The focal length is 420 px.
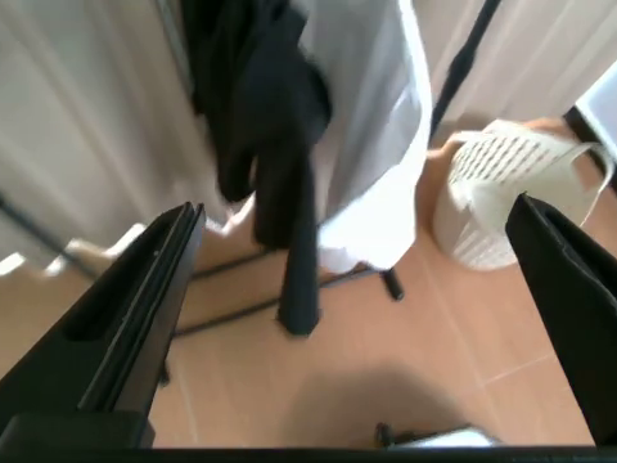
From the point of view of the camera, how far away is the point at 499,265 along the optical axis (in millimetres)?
1295

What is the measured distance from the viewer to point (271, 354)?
1.247 meters

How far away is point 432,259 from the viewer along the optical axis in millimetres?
1386

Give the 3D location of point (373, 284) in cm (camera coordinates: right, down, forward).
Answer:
(21.0, 17.3, 134.5)

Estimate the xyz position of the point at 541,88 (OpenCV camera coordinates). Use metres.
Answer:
(0.800, -0.492, 1.390)

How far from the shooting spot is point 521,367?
1.243 metres

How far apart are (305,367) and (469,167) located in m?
0.834

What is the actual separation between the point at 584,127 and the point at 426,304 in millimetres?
977

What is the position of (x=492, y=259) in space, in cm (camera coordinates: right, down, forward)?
(56.2, 8.4, 124.6)

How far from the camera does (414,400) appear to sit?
1195mm

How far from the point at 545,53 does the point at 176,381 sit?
146.1 centimetres

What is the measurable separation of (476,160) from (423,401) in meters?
0.770

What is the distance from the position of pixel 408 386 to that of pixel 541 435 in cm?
40.5

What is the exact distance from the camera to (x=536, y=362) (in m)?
1.249

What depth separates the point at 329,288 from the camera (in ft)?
4.383

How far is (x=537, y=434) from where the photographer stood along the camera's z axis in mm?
1167

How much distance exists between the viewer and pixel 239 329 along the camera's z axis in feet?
4.199

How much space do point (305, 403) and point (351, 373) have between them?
0.519 feet
